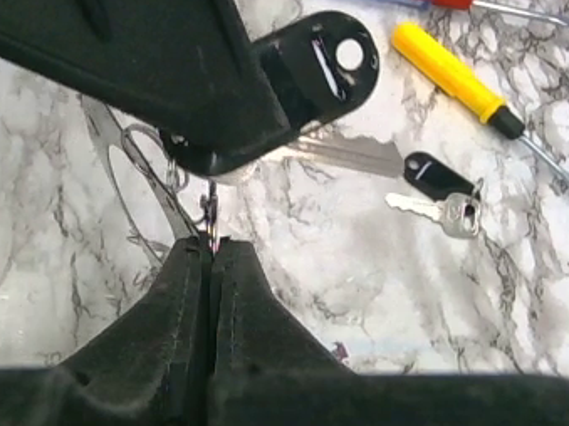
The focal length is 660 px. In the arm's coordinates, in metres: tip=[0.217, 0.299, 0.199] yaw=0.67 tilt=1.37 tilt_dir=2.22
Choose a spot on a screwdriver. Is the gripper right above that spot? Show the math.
Screwdriver: at (413, 41)
Where the gripper would land: (192, 400)
Offset right in the picture ≈ 0.129 m
Offset up in the picture ≈ 0.211 m
Picture right, in the arm's axes = (cos(yaw), sin(yaw)) = (cos(0.67), sin(0.67)) = (0.784, 0.621)
Picture up, in the arm's axes = (-sin(yaw), cos(yaw)) = (-0.621, 0.784)
Move = offset right × picture right + offset up × picture up = 0.129 × (0.784, 0.621) + 0.211 × (-0.621, 0.784) = (-0.030, 0.246) m
Goal = tip + move = (0.217, 0.299) + (-0.030, 0.246) = (0.187, 0.545) m
Length of the move = √((-0.030)² + 0.246²) = 0.248 m
Lined up (within 0.02 m)? 0.248 ≥ 0.02, so no
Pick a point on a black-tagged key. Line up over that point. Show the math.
Black-tagged key: at (428, 175)
Where the gripper would land: (192, 400)
Offset right in the picture ≈ 0.131 m
Offset up in the picture ≈ 0.123 m
Picture right, in the arm's axes = (cos(yaw), sin(yaw)) = (cos(0.67), sin(0.67)) = (0.784, 0.621)
Picture up, in the arm's axes = (-sin(yaw), cos(yaw)) = (-0.621, 0.784)
Move = offset right × picture right + offset up × picture up = 0.131 × (0.784, 0.621) + 0.123 × (-0.621, 0.784) = (0.026, 0.178) m
Goal = tip + move = (0.217, 0.299) + (0.026, 0.178) = (0.243, 0.477) m
Length of the move = √(0.026² + 0.178²) = 0.180 m
Lined up before the move (within 0.02 m)? 0.180 ≥ 0.02, so no
